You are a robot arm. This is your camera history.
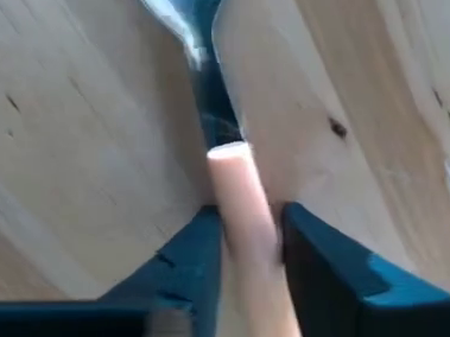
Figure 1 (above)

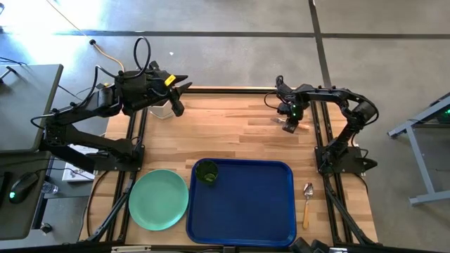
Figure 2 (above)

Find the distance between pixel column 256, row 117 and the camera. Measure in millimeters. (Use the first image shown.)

98

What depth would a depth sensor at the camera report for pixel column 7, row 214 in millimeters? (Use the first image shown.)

110

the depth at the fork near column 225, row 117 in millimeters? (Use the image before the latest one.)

97

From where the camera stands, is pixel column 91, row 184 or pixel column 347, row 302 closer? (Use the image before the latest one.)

pixel column 347, row 302

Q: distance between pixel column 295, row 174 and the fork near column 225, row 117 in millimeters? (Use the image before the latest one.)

25

